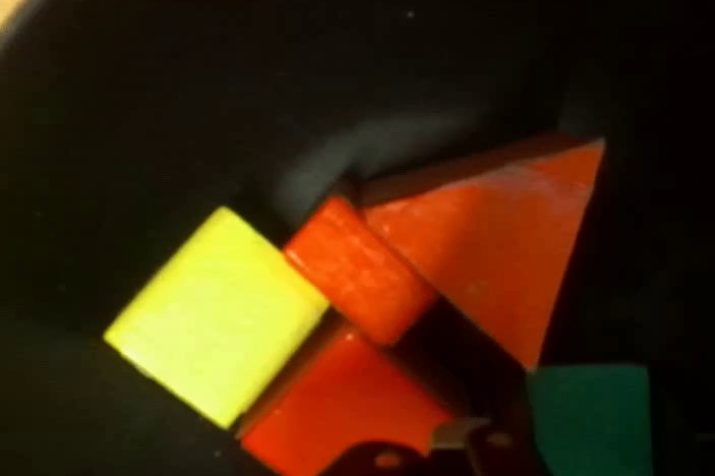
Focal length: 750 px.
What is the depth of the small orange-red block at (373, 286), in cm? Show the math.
Actual size ≈ 2.7 cm
Edge pixels: (308, 221), (410, 324)
Apparent size = √((410 − 308)² + (324 − 221)²) = 145 px
Depth = focal length × actual size ÷ apparent size = 750 × 2.7 ÷ 145 = 14.0 cm
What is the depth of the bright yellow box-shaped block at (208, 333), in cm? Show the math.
Actual size ≈ 3.5 cm
Edge pixels: (164, 385), (279, 250)
Apparent size = √((279 − 164)² + (385 − 250)²) = 177 px
Depth = focal length × actual size ÷ apparent size = 750 × 3.5 ÷ 177 = 14.8 cm
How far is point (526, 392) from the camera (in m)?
0.149
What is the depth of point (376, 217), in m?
0.135
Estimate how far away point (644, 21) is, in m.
0.136
